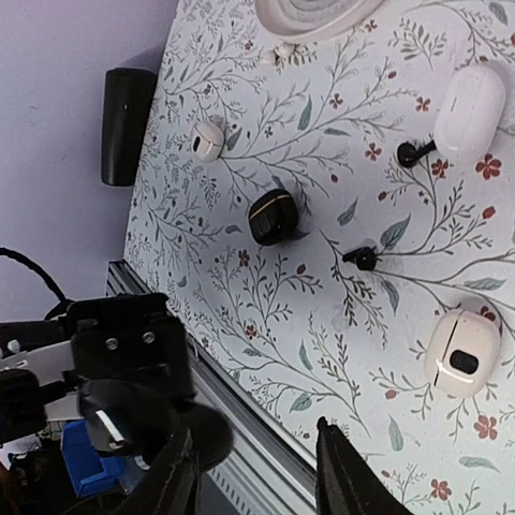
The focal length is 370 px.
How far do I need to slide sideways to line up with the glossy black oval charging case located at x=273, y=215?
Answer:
1.8 centimeters to the right.
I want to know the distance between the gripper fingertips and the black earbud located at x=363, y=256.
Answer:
Around 19.4 centimeters.
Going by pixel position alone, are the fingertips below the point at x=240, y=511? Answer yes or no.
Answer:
No.
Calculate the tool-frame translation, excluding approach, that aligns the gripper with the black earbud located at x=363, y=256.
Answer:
8.1 centimeters to the right and 2.5 centimeters down.
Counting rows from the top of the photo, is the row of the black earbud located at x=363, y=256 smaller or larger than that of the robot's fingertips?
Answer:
Smaller.
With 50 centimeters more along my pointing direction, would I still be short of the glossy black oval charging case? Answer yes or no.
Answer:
No.
